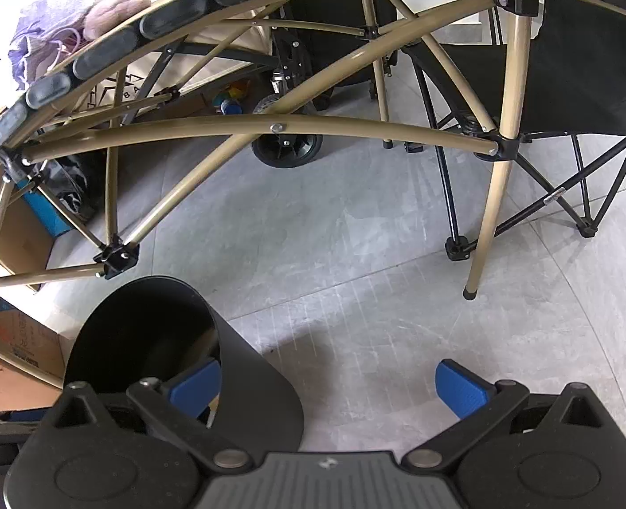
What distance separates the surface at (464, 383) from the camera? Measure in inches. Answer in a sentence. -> Judging by eye, the surface at (464, 383) is 3.8 in from the camera.
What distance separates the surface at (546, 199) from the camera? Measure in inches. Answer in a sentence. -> Judging by eye, the surface at (546, 199) is 17.0 in from the camera.
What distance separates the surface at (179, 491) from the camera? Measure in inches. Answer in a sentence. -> Judging by eye, the surface at (179, 491) is 1.6 in from the camera.
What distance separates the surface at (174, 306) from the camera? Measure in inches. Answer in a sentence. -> Judging by eye, the surface at (174, 306) is 14.0 in from the camera.
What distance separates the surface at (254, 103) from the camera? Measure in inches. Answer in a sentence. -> Judging by eye, the surface at (254, 103) is 41.5 in from the camera.
